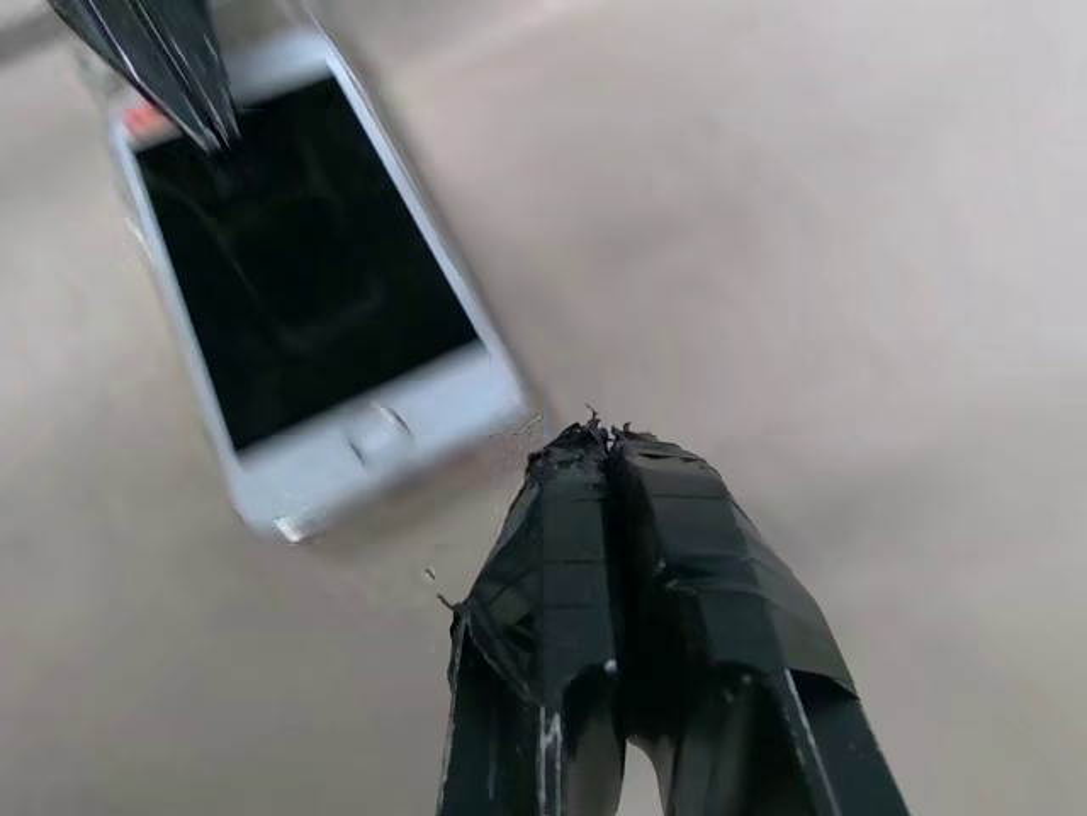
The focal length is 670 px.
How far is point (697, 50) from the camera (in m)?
0.171
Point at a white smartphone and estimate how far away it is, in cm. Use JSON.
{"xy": [345, 356], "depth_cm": 13.8}
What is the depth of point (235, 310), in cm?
14.2
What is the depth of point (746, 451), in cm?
13.7
